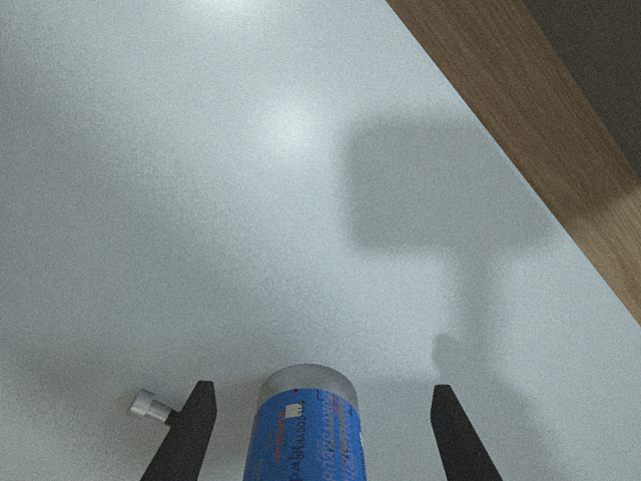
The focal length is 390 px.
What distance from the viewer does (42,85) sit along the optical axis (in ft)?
0.427

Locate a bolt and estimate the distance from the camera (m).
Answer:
[150,409], 0.178 m

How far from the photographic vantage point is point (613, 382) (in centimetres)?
18.3

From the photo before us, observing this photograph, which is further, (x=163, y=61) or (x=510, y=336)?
(x=510, y=336)

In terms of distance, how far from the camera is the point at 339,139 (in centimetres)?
13.7

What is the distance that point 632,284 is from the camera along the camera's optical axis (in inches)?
39.35

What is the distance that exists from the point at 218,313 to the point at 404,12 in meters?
0.777

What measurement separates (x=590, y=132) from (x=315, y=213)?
936 millimetres

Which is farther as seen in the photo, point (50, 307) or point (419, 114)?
point (50, 307)

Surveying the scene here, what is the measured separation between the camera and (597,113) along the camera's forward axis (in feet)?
2.709

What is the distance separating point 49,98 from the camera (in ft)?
0.432

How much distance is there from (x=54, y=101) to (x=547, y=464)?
27.8 centimetres

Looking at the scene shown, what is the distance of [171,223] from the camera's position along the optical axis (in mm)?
150

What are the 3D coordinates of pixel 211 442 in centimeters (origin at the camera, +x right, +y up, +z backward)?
(-5.6, -10.3, -20.0)

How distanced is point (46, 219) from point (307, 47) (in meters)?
0.117

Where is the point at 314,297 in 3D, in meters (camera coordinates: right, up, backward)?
(-0.002, -0.024, -0.164)

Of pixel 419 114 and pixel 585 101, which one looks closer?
pixel 419 114

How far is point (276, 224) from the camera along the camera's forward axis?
15.1cm
